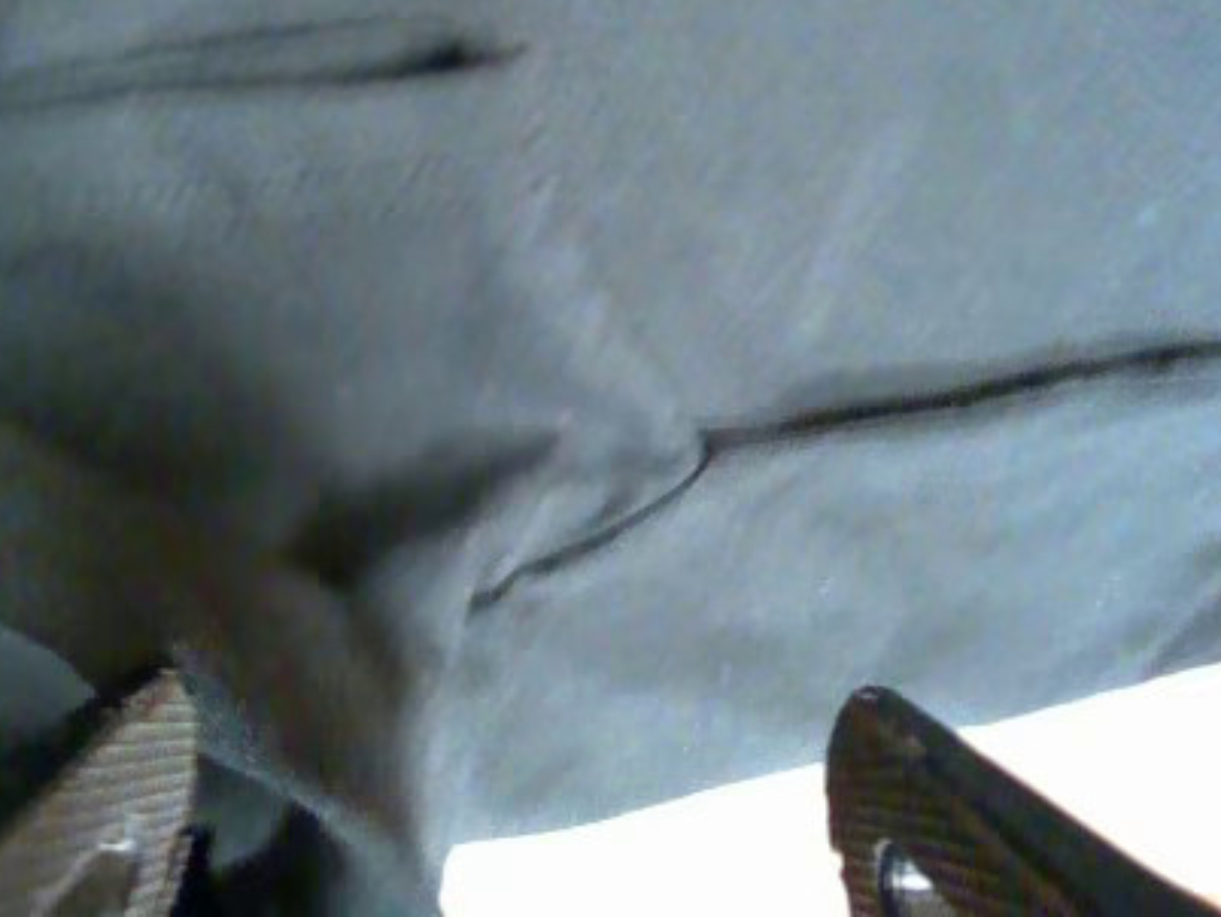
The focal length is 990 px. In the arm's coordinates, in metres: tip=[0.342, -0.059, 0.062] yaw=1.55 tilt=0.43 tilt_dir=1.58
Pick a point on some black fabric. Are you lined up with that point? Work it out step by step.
Black fabric: pixel (584, 283)
Going straight down, the gripper lands at: (319, 408)
Gap right in the image ≈ 0.046 m
Gap up in the image ≈ 0.014 m
Image right, in the arm's axes = (cos(yaw), sin(yaw)) = (cos(1.55), sin(1.55)) = (0.021, 1.000)
Image up, in the arm's axes = (-sin(yaw), cos(yaw)) = (-1.000, 0.021)
Move = gap right · image right + gap up · image up = 0.046 · (0.021, 1.000) + 0.014 · (-1.000, 0.021) = (-0.013, 0.046) m
Goal = tip + move = (0.342, -0.059) + (-0.013, 0.046) = (0.329, -0.013) m
Length of the move = √((-0.013)² + 0.046²) = 0.048 m
Lined up (within 0.02 m)? 0.048 ≥ 0.02, so no
